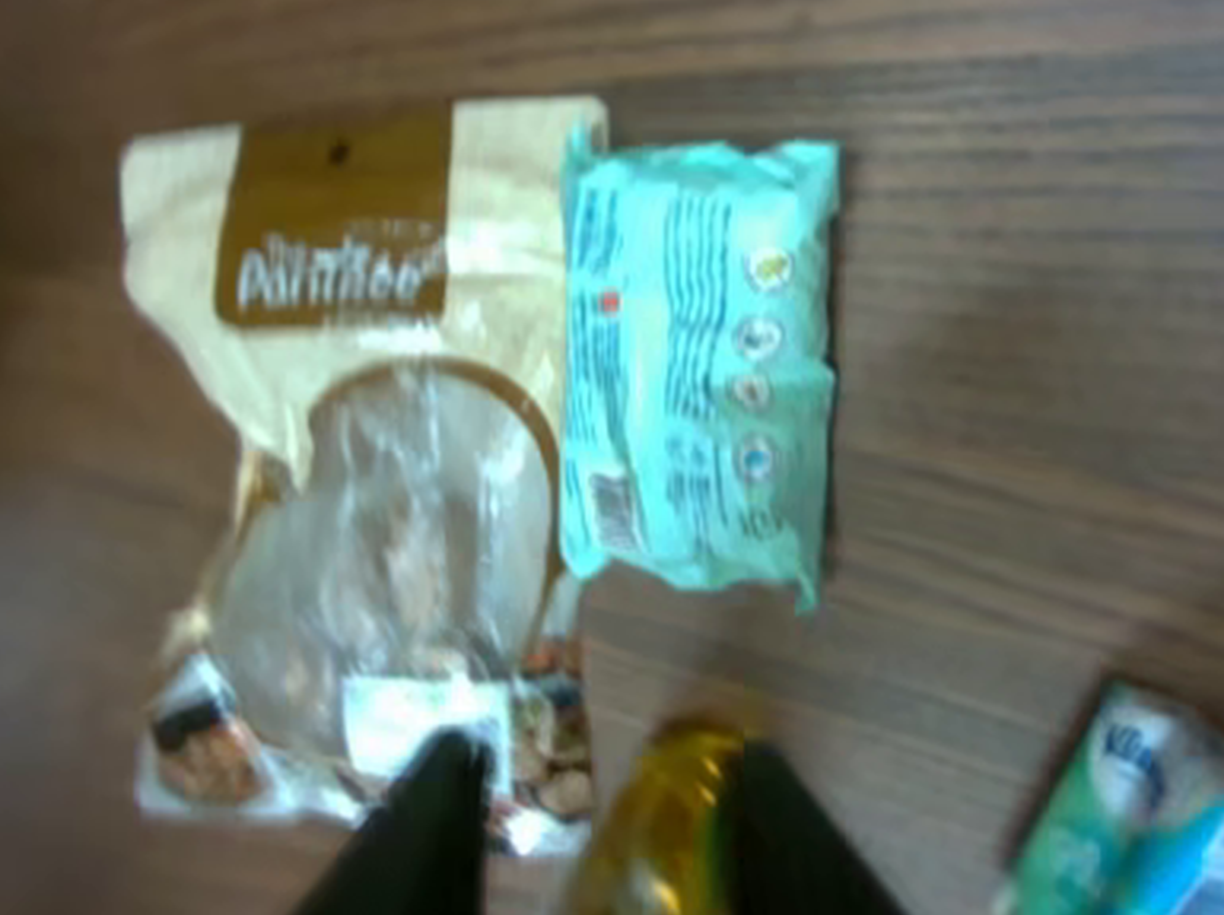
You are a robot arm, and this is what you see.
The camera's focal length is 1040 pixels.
From the lens, the green packet at pixel column 694, row 220 is about 0.25 m away.
The green packet at pixel column 694, row 220 has a width of 0.07 m.
The longest measurement of the green packet at pixel column 694, row 220 is around 0.12 m.
